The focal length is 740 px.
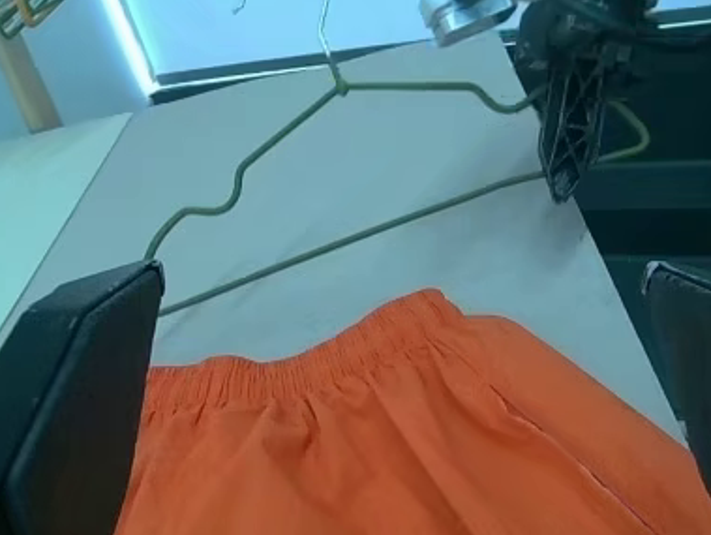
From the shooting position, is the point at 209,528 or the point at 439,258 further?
the point at 439,258

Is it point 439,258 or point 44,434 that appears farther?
point 439,258

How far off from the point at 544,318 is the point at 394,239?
0.393 feet

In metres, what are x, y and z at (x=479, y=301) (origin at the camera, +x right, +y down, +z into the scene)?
(0.065, 0.017, 0.395)

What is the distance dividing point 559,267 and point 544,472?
146 mm

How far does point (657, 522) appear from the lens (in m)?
0.250

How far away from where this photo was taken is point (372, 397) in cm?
33.4

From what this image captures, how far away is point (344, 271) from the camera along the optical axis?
448 mm

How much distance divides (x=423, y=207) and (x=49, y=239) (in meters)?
0.305

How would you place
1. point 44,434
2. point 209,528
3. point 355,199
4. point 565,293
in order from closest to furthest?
point 44,434
point 209,528
point 565,293
point 355,199

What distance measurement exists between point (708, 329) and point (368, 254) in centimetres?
36.7

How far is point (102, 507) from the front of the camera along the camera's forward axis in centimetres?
7.8

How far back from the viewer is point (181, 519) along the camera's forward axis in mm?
306

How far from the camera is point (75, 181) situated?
67.2 cm

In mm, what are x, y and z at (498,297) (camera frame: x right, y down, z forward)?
(74, 15, 394)

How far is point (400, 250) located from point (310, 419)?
0.473ft

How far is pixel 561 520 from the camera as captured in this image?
0.265 meters

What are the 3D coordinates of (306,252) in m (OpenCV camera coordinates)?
(-0.031, -0.010, 0.470)

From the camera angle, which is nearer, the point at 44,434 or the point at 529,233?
the point at 44,434

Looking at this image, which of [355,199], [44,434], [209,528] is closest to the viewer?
[44,434]

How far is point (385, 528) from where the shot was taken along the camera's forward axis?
0.934ft

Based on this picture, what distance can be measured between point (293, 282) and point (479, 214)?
0.121 meters

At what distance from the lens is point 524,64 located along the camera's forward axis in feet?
1.337
